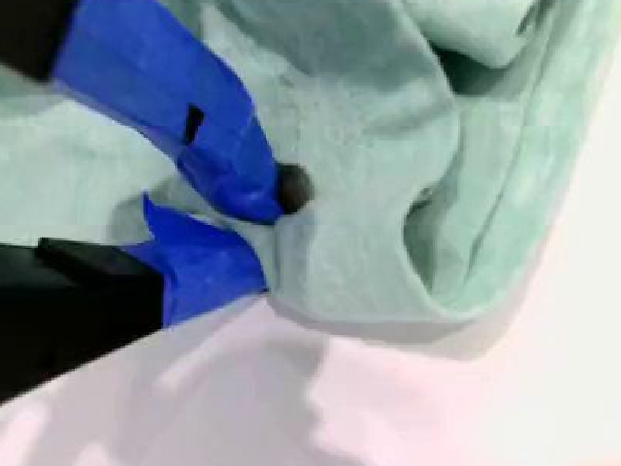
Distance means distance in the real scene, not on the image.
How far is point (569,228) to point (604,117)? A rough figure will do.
About 0.02 metres
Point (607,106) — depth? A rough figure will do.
About 0.11 metres
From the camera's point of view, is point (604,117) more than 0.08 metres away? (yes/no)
Yes
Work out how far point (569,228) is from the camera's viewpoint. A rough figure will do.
About 0.11 metres
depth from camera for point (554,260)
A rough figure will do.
About 0.11 metres
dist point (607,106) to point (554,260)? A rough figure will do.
About 0.03 metres
